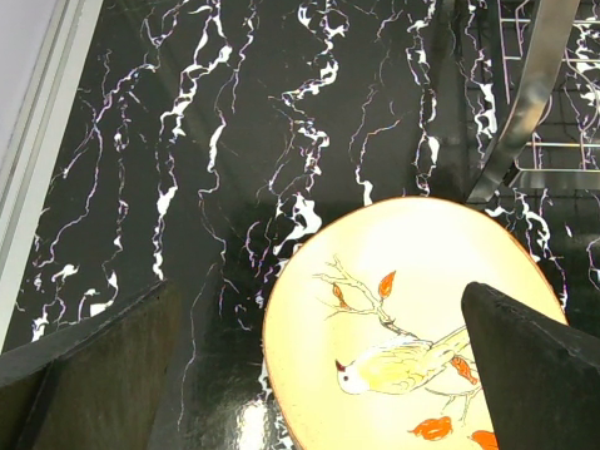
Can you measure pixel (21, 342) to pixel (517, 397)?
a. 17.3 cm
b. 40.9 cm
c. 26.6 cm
b

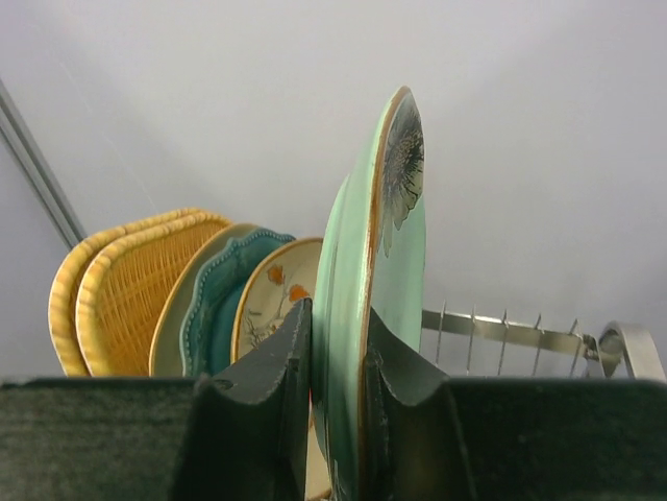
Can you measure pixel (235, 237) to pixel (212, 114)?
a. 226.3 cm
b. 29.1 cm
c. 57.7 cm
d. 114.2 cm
b

